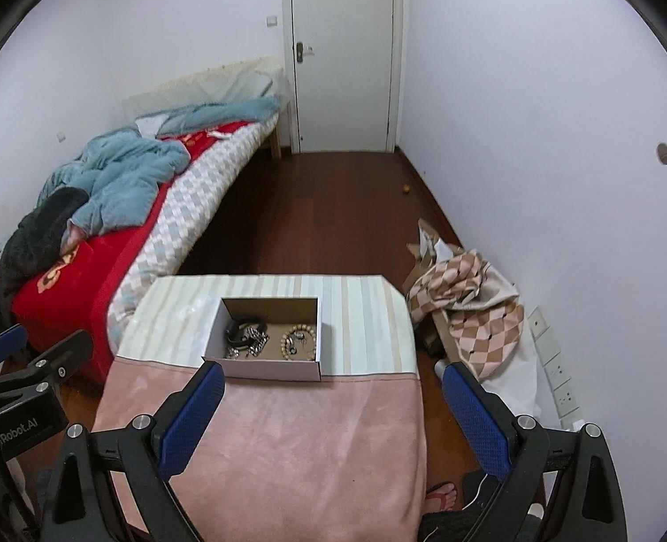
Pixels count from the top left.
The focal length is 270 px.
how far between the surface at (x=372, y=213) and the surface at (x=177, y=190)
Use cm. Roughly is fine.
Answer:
around 107 cm
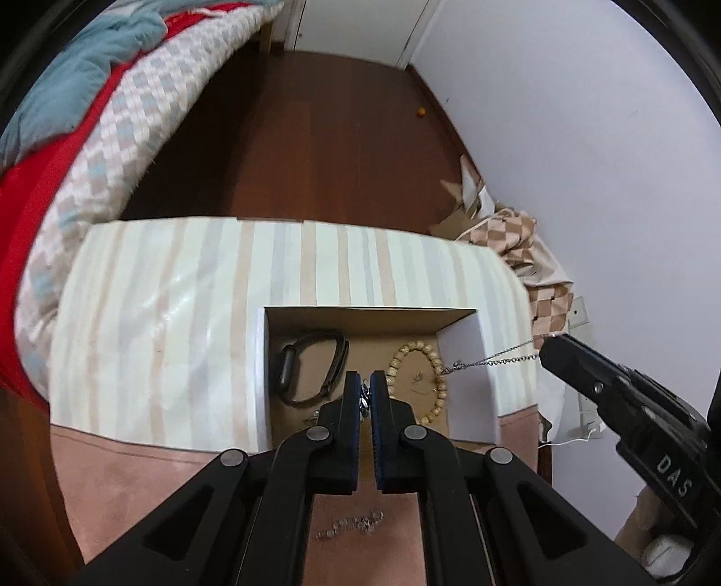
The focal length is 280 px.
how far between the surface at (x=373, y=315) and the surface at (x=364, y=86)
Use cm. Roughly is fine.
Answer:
around 167 cm
